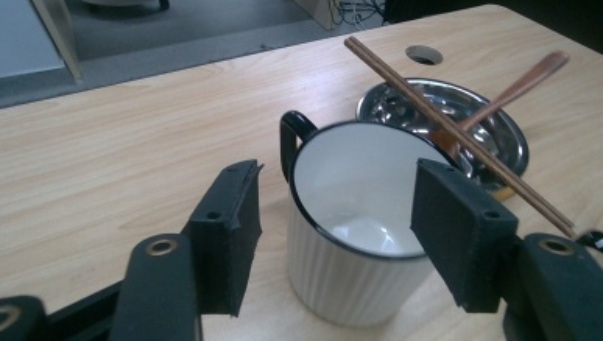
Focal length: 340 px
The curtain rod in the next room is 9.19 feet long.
> Is the surface at <363, 8> nearer to the camera than the steel bowl seen at <410, 112>, or the other way round? Answer in a sentence.
The steel bowl seen at <410, 112> is closer to the camera.
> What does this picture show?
It shows a dark gripper around a white mug on a wooden table, with a metal bowl and chopsticks behind it.
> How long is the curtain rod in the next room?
9.19 feet
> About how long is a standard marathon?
About 42.2 kilometres
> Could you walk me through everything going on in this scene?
A dark two-fingered gripper is positioned around a white mug with a black rim and handle on a light wooden table. Behind the mug is a shiny metal bowl with a wooden-handled utensil and a pair of chopsticks resting across it. Grey flooring and some cables can be seen past the table's edge.
> Hey, which is nearer the camera, the surface at <543, 218> or the surface at <214, 103>? Tell me briefly.
The surface at <543, 218>, by the look of it.
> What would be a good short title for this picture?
Gripper reaching for a white mug
